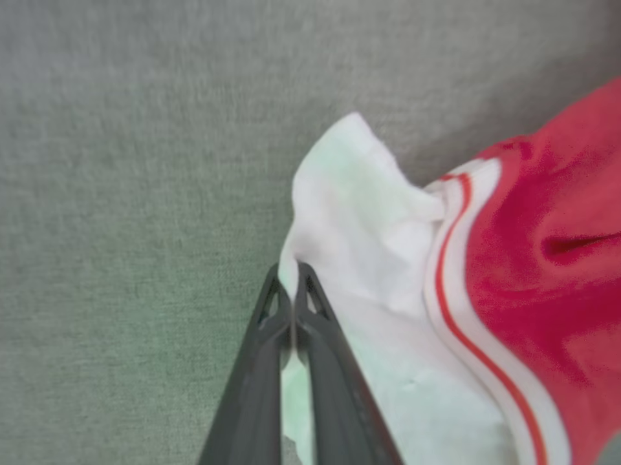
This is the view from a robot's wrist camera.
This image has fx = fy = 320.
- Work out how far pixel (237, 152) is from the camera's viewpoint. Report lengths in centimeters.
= 10
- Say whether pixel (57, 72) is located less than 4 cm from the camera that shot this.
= No
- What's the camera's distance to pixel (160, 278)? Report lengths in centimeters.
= 10
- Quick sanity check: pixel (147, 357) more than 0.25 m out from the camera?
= No
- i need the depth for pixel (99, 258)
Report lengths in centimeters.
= 10
